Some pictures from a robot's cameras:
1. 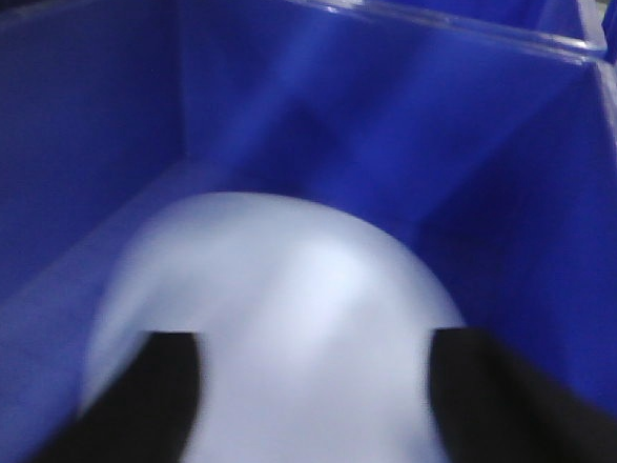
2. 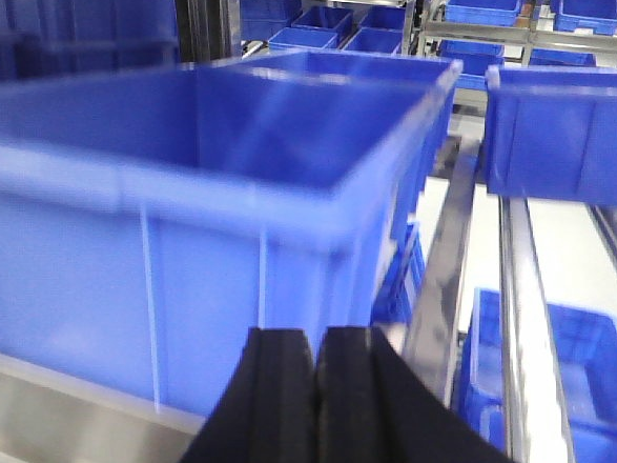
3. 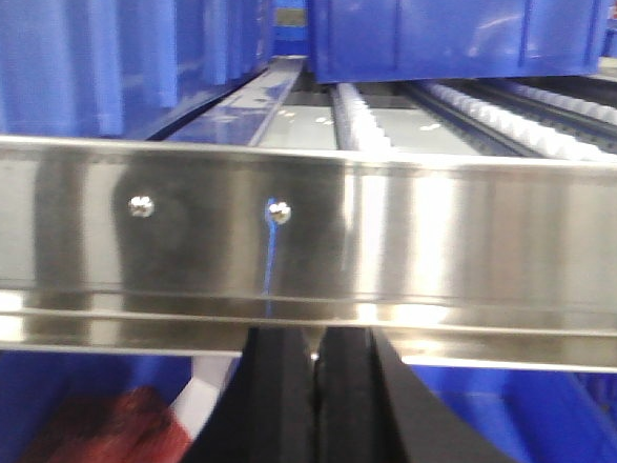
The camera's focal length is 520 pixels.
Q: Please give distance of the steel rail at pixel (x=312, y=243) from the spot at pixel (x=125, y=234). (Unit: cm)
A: 7.6 cm
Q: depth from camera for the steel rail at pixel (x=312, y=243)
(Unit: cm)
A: 21.6 cm or so.
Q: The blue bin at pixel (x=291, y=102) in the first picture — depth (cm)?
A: Its depth is about 44.4 cm.
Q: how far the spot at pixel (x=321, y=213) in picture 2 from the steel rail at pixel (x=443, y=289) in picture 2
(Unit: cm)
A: roughly 28.5 cm
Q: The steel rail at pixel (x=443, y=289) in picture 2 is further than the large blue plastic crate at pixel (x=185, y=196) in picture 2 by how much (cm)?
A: Looks like 24.2 cm.
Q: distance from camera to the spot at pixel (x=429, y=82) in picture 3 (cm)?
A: It's about 72.6 cm away.
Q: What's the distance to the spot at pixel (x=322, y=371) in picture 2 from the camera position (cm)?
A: Looks like 9.7 cm.
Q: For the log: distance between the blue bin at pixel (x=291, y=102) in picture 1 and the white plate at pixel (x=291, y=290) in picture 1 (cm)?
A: I'd say 20.5 cm.
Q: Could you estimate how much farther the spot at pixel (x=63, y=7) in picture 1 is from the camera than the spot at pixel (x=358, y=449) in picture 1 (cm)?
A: Around 7.5 cm deeper.
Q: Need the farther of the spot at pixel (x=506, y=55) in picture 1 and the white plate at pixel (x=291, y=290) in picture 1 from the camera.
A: The farther one is the spot at pixel (x=506, y=55) in picture 1.
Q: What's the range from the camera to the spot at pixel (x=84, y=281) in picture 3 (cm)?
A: It's about 22.3 cm away.
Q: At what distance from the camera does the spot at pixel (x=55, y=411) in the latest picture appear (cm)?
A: About 80.5 cm.
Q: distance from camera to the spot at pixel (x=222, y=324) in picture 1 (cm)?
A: I'd estimate 28.5 cm.
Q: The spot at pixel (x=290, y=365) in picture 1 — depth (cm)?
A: 27.4 cm, roughly.
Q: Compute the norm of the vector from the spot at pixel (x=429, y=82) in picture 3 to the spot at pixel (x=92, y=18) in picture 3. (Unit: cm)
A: Estimated: 57.8 cm.
